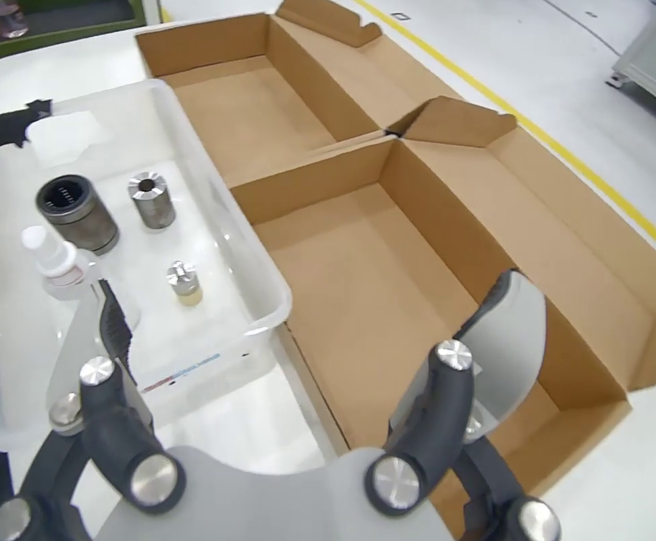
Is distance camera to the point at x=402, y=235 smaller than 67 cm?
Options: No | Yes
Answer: Yes
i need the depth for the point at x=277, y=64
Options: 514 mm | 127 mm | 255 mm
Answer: 514 mm
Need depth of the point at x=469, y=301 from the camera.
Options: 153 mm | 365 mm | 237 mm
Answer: 365 mm
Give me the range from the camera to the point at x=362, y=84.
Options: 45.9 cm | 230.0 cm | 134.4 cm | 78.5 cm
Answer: 45.9 cm
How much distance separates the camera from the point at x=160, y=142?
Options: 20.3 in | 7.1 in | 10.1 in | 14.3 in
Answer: 14.3 in
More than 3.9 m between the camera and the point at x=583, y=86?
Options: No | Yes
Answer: No
